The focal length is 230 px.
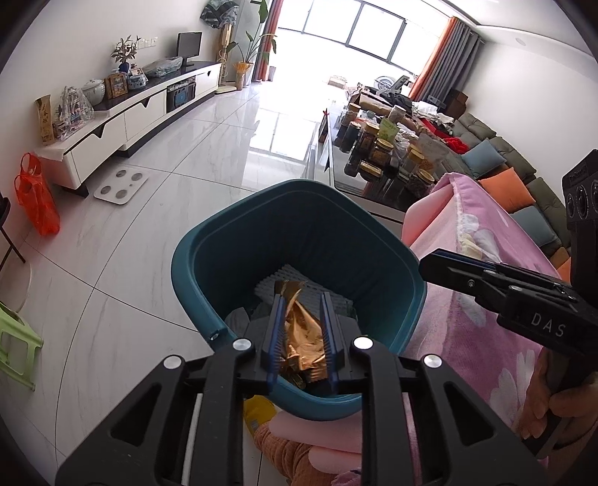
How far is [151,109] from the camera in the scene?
3.927 ft

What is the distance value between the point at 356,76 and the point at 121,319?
16.473 ft

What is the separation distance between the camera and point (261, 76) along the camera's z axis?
2.770 meters

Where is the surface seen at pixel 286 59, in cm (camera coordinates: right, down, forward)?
(-29.0, -353.3, 344.1)

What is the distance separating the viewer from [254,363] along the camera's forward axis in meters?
0.065

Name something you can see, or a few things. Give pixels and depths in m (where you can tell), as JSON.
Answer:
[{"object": "crumpled gold wrapper", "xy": [302, 333]}, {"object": "glass coffee table", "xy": [346, 180]}, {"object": "pink flowered blanket", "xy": [445, 324]}, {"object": "white TV cabinet", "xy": [112, 131]}, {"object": "floor scale", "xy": [119, 185], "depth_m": 0.968}, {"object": "orange bag", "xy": [35, 198]}]

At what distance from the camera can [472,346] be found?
11.2cm

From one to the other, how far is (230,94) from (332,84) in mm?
2484

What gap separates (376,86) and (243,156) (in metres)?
2.708

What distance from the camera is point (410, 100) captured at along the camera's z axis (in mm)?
2320

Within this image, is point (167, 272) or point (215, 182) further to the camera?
point (215, 182)

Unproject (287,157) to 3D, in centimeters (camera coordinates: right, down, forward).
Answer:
(-10.0, -60.6, 159.5)

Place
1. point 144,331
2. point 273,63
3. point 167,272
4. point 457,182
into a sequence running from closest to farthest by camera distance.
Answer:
point 457,182 < point 144,331 < point 167,272 < point 273,63

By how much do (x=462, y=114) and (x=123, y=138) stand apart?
3.910m

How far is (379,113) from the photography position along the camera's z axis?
170.4 cm

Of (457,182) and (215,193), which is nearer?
(457,182)

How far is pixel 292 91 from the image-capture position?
2.928 m

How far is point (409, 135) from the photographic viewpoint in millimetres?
931
